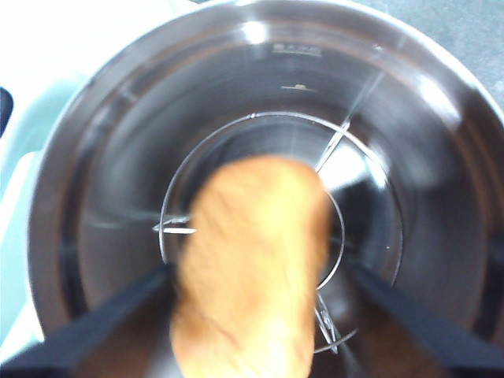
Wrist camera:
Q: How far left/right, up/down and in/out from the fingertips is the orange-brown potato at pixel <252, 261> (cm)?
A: 0.3 left, then 1.3 up, then 1.3 back
